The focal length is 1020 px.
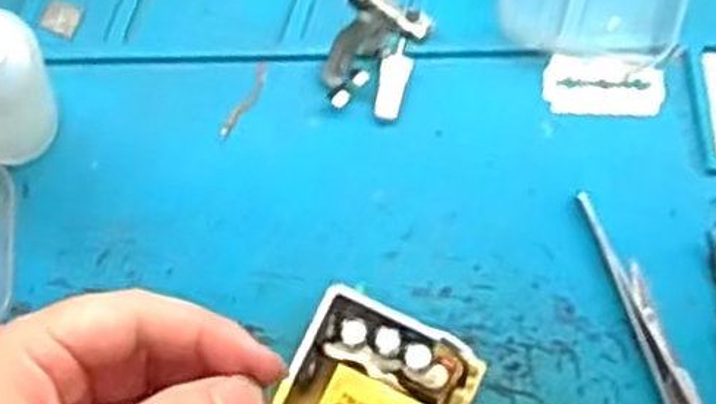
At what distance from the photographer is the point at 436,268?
0.371 metres

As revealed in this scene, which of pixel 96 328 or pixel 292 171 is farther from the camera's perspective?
pixel 292 171

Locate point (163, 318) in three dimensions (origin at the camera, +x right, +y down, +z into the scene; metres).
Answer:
(-0.056, 0.033, 0.286)

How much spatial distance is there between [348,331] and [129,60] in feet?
0.426

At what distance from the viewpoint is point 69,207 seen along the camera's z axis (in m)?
0.354

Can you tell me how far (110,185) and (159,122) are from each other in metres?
0.030

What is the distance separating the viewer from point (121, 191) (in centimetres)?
36.1

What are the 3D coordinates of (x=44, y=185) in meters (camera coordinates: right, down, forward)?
(-0.112, -0.006, 0.353)

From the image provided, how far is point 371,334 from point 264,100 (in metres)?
0.100

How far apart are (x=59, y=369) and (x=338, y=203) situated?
0.133 meters

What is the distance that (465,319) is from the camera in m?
0.368

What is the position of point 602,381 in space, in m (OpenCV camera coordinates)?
(0.081, 0.062, 0.370)

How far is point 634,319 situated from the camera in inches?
14.84

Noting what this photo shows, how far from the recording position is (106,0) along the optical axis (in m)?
0.375

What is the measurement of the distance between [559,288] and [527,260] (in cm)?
1.4

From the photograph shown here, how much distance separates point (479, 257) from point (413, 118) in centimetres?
5.6

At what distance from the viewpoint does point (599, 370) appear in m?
0.371

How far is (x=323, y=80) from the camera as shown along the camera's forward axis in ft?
1.243

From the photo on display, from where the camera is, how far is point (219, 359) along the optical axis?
28.5 centimetres

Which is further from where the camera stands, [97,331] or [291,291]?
[291,291]
